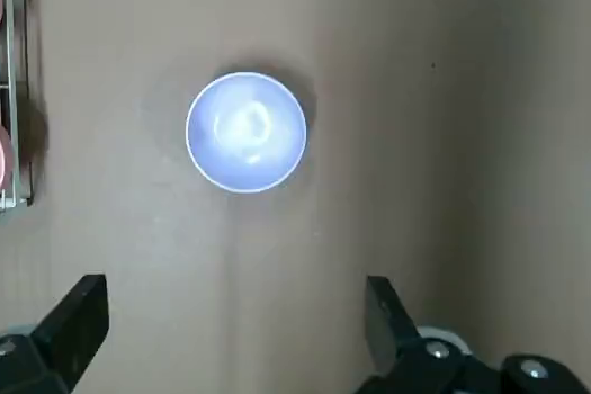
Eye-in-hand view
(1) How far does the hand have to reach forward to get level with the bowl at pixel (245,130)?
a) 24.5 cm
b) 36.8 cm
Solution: b
